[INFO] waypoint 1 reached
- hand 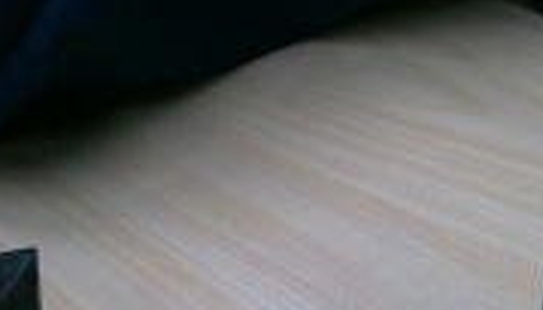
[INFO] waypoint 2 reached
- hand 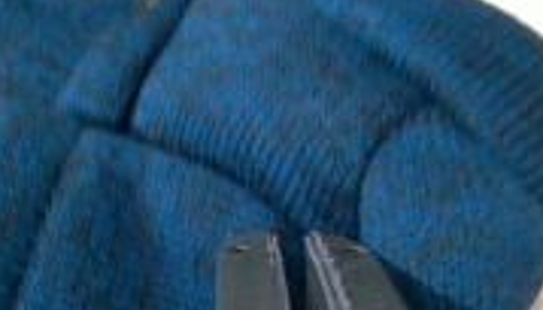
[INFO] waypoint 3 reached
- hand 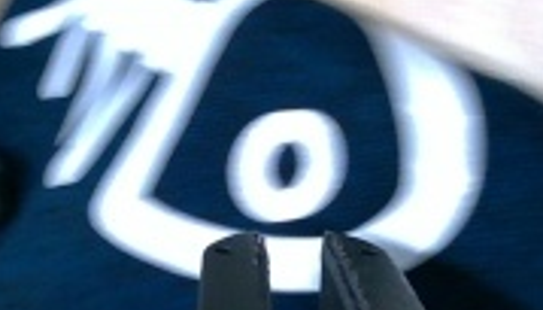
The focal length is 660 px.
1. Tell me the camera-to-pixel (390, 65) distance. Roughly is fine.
About 17 cm from the camera.
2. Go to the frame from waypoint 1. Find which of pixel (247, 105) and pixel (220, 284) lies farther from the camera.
I think pixel (247, 105).
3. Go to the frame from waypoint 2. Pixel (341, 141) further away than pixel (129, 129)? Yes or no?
no
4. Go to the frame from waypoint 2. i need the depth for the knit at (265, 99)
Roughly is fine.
Maybe 10 cm.
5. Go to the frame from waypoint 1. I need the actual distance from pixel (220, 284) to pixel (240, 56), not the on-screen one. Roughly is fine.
Just about 10 cm.
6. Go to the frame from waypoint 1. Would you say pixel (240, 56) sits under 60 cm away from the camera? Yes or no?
yes
